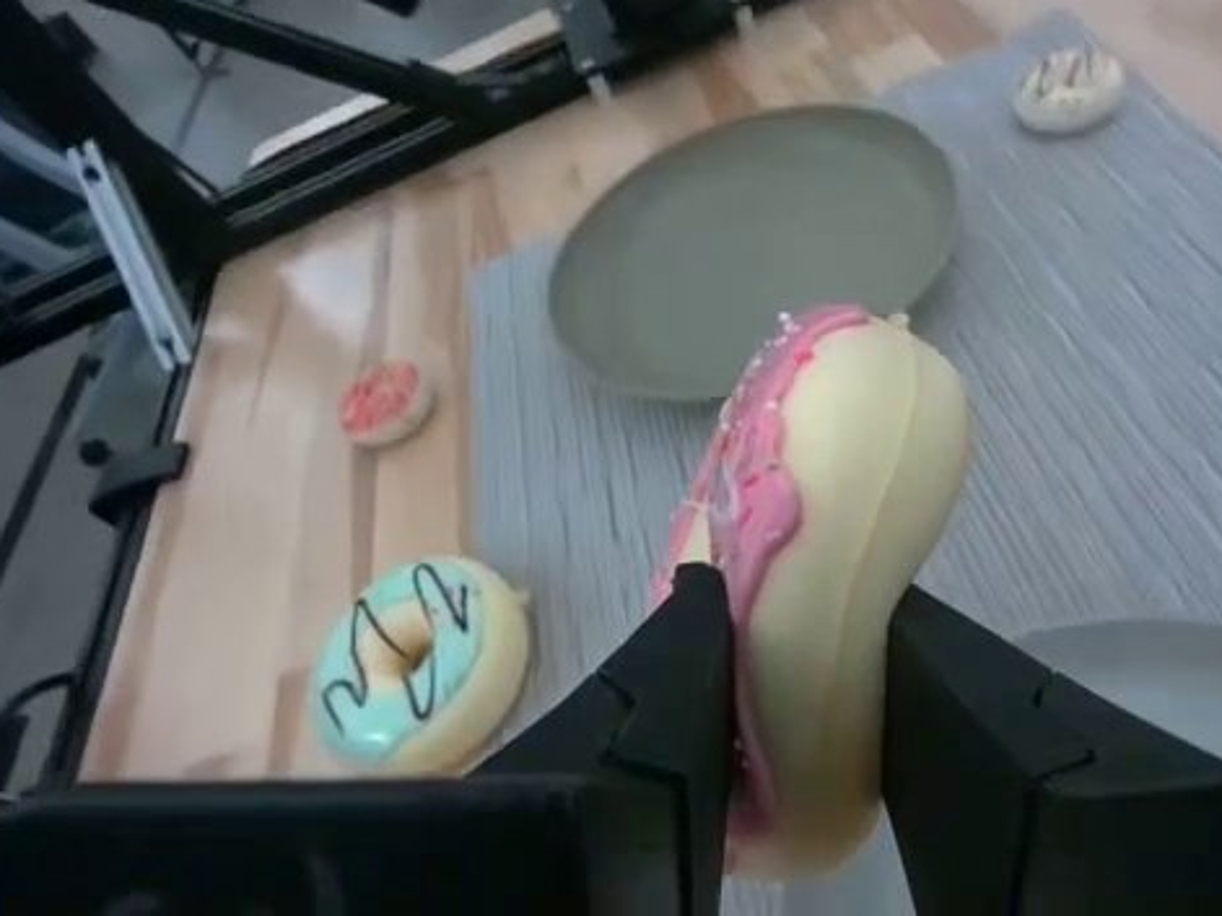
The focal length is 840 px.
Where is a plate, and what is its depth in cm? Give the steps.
Location: (790, 214)
Edge pixels: (558, 338), (942, 154)
Apparent size = √((942 - 558)² + (338 - 154)²) = 426 px
True size ≈ 19.5 cm
Depth = focal length × true size / apparent size = 840 × 19.5 / 426 = 38.5 cm
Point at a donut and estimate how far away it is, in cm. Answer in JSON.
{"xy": [419, 670], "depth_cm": 29.5}
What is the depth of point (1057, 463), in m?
0.295
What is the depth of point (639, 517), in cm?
34.0
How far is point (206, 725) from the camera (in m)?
0.347
